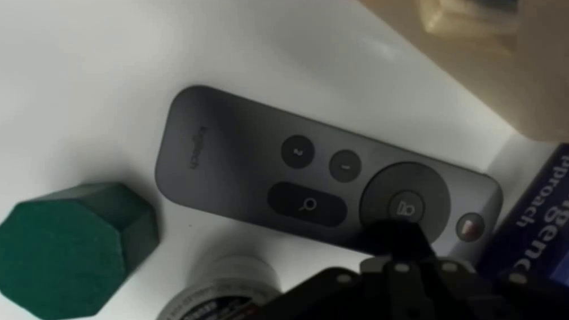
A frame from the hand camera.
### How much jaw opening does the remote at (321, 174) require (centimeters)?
About 4.7 cm across.

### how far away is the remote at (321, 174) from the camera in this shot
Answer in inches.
The depth is 6.6 in.

